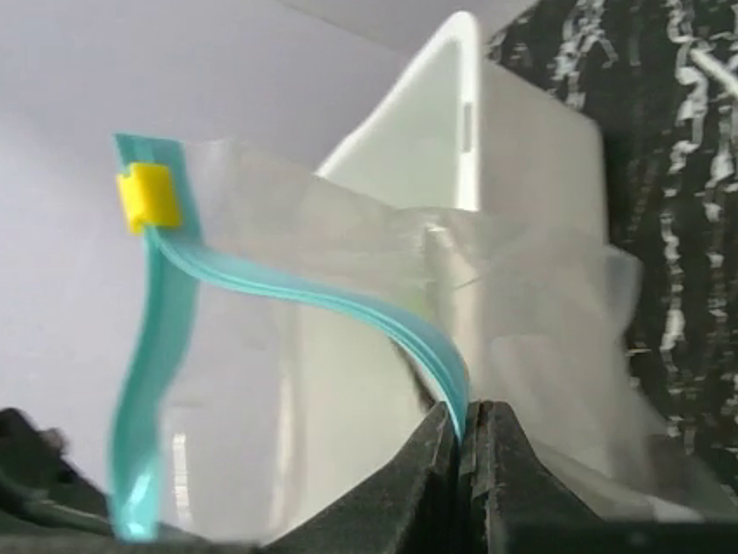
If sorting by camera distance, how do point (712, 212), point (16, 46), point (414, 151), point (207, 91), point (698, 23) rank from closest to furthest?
point (712, 212) < point (698, 23) < point (414, 151) < point (16, 46) < point (207, 91)

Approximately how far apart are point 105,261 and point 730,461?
0.575 meters

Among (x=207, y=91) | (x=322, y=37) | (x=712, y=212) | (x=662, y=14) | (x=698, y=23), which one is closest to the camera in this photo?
(x=712, y=212)

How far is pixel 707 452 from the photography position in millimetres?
417

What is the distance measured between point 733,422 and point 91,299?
1.858ft

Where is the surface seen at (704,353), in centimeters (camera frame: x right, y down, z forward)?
(20.7, 4.7, 43.7)

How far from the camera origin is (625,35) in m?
0.588

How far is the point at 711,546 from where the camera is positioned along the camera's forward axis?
0.031m

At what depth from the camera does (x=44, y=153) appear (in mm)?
743

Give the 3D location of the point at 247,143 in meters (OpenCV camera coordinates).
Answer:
(-0.121, -0.136, 0.824)

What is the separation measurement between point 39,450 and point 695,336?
362 millimetres

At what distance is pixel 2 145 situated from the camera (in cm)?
73.1

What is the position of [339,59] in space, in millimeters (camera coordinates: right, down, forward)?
(-29, -244, 889)

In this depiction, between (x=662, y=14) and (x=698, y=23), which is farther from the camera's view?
(x=662, y=14)

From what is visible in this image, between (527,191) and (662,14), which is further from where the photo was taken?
(662,14)

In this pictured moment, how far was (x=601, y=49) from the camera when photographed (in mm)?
618

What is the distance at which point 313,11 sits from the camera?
2.870 ft

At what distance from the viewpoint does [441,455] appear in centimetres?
11.6

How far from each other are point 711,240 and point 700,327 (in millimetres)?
57

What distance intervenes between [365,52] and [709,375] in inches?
23.88

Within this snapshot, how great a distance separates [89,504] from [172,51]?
647 millimetres

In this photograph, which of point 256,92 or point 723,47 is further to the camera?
point 256,92

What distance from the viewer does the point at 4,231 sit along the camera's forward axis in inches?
28.26
